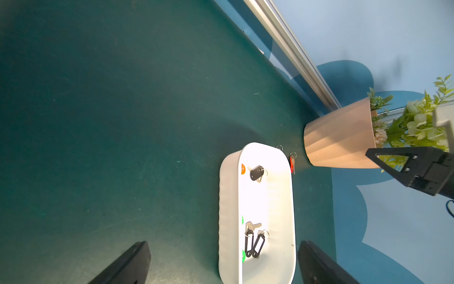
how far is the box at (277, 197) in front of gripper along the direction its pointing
Roughly 7.9 in
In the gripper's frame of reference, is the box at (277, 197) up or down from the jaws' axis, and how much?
Down 6.0 in
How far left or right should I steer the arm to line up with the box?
Right 4.5 in
